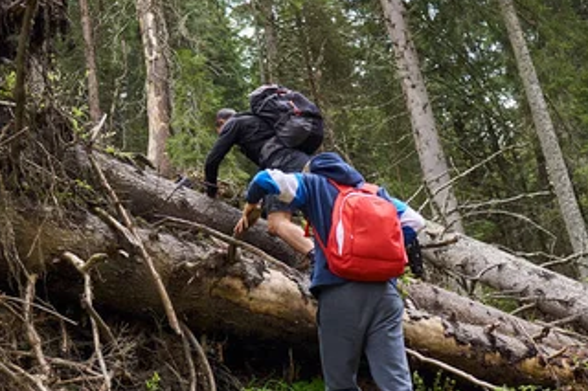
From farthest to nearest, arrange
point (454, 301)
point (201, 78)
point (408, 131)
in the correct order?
1. point (408, 131)
2. point (201, 78)
3. point (454, 301)

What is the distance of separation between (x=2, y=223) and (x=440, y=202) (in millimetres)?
8837

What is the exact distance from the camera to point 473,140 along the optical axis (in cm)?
1672

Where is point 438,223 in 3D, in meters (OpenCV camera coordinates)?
(2.07, 0.41, 9.48)

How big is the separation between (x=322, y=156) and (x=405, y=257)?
2.87 feet

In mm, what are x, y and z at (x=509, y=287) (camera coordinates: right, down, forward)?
(2440, 1048, 7428)

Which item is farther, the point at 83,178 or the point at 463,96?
the point at 463,96

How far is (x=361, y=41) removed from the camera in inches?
646

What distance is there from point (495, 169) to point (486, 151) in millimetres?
611

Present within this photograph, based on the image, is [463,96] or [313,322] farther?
[463,96]

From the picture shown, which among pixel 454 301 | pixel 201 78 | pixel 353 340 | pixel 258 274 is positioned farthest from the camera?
pixel 201 78

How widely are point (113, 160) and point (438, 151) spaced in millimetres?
7172

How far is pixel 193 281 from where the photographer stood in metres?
4.57

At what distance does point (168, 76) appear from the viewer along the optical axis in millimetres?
10293

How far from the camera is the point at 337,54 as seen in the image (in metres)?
16.1

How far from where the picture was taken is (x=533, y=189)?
57.8 ft

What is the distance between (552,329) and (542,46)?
35.2ft

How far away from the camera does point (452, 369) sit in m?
4.93

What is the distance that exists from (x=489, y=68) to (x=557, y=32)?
2.03 meters

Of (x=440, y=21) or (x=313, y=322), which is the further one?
(x=440, y=21)

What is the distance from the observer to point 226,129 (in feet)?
20.3

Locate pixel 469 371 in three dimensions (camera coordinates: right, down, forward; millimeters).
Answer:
(1429, 1440, 5273)

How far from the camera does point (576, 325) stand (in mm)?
6909
